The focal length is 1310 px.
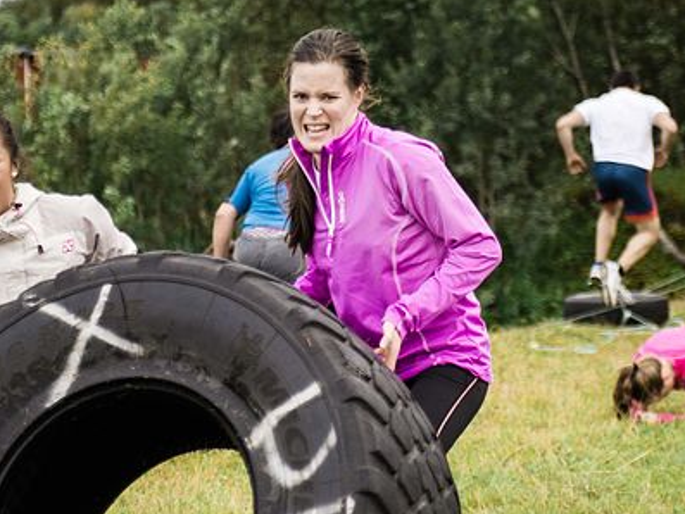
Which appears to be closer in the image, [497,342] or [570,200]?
[497,342]

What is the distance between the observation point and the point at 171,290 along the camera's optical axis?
9.51 feet

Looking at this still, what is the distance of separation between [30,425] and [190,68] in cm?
2216

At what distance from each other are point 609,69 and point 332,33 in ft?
82.7

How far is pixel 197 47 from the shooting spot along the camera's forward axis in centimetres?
2543

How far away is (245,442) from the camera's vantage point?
2.78 meters

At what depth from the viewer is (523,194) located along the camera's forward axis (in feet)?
80.0

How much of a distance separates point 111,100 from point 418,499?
18537 millimetres

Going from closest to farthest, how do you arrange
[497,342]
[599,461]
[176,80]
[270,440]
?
[270,440] → [599,461] → [497,342] → [176,80]

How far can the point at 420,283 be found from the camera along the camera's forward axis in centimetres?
385

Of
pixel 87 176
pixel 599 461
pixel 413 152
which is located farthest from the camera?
pixel 87 176

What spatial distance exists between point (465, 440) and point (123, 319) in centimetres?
467

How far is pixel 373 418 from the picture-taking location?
274 cm

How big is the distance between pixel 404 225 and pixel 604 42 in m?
25.5

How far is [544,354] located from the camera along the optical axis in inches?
445

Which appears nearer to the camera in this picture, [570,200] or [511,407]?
[511,407]

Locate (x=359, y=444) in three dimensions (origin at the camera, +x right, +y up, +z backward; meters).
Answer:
(0.03, -0.38, -2.68)

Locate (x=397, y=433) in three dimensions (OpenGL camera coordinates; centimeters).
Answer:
(12, -38, -279)

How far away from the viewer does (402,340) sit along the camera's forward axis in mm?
3741

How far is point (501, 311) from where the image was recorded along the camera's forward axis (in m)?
21.3

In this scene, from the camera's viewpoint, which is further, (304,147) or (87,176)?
(87,176)

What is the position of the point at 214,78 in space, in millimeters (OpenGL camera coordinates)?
(-2464, 3446, -25065)

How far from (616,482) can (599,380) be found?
3.24m
